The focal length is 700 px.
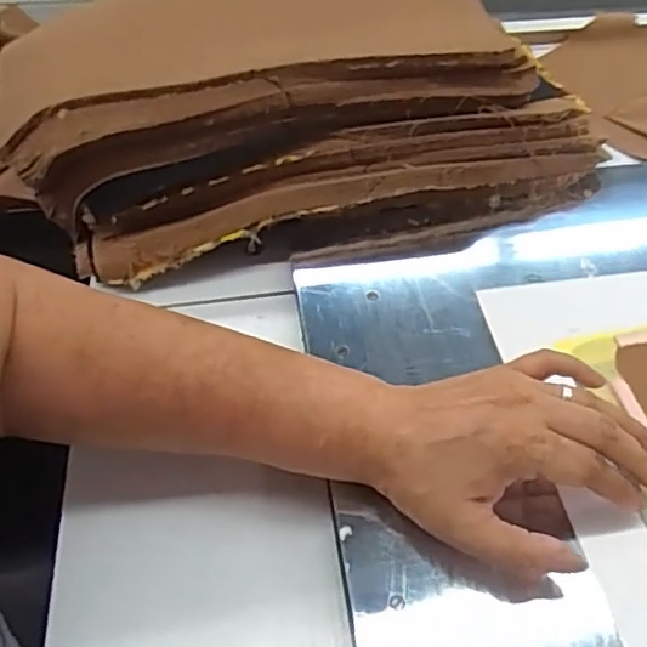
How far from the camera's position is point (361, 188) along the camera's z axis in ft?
1.71

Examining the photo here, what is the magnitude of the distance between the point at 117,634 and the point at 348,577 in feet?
0.39

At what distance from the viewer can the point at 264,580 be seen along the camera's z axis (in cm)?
38.4

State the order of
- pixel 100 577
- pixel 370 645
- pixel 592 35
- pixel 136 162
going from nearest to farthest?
pixel 370 645 → pixel 100 577 → pixel 136 162 → pixel 592 35

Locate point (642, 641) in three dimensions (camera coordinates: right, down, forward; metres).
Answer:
(0.155, 0.153, 0.344)

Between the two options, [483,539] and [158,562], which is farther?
[158,562]

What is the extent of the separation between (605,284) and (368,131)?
0.21 m

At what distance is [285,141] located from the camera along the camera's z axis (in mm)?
511

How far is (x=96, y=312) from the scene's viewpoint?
0.37 meters

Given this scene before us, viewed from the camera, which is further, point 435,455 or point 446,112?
point 446,112

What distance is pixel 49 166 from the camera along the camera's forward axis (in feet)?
1.60

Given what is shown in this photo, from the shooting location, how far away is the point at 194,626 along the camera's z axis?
0.37m

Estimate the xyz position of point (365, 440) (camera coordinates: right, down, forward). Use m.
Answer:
(0.022, 0.060, 0.370)

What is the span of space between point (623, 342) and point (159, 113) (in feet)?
1.16

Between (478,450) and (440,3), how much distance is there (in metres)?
0.43

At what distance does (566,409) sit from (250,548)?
0.18 metres

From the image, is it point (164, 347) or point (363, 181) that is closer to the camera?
point (164, 347)

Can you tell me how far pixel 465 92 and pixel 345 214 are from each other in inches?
5.25

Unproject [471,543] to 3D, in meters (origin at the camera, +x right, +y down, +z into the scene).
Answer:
(0.073, 0.107, 0.351)

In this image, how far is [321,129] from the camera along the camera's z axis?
1.689 feet

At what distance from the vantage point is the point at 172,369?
0.37 meters

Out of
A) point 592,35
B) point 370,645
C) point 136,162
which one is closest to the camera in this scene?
point 370,645

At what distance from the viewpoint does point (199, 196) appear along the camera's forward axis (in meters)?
0.51
